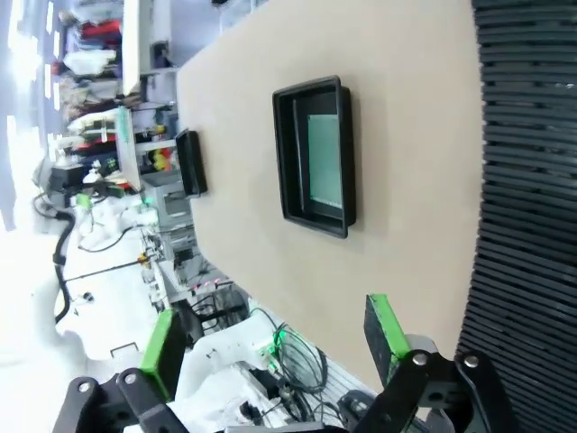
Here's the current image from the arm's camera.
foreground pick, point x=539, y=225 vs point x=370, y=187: Point x=539, y=225.
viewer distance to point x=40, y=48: 3861mm.
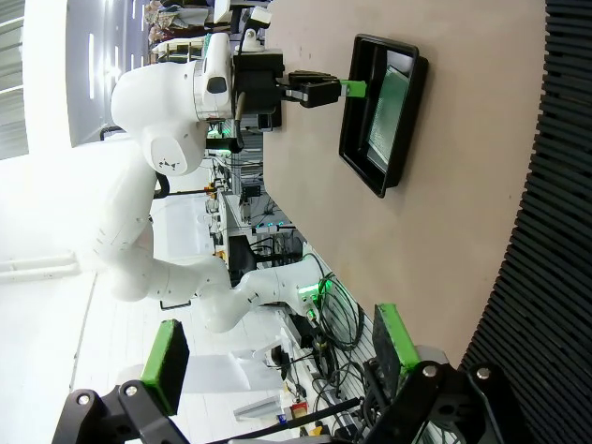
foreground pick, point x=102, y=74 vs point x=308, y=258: Point x=308, y=258.
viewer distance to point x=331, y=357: 1042mm.
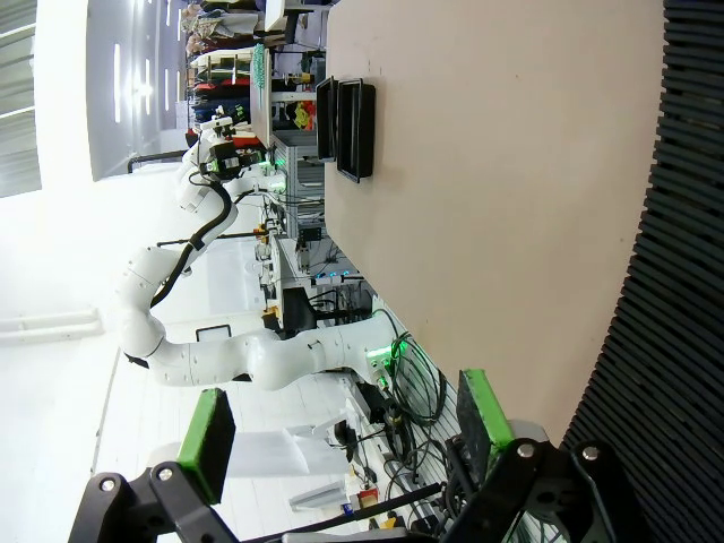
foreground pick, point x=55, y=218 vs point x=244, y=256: Point x=244, y=256.
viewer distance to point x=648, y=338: 225mm.
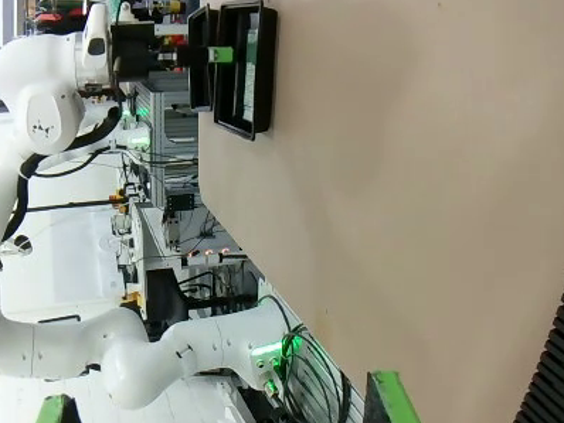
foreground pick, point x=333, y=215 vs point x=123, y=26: Point x=333, y=215.
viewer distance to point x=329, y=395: 900mm.
